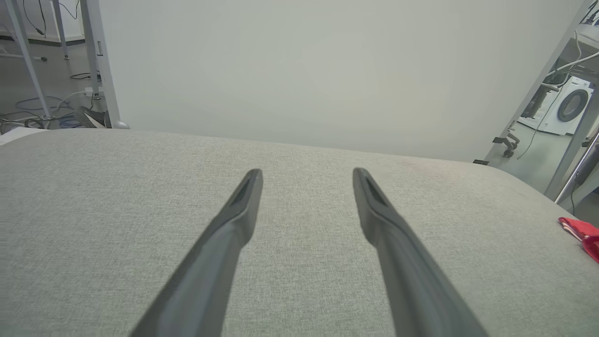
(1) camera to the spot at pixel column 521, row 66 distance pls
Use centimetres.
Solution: 61.4
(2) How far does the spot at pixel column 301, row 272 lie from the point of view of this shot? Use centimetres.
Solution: 21.9
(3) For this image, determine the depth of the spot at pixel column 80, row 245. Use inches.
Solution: 7.9
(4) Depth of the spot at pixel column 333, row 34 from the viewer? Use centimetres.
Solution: 55.5
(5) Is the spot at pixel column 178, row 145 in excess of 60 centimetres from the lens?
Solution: Nope.
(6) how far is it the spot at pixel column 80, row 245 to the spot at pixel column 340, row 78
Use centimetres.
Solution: 60.0
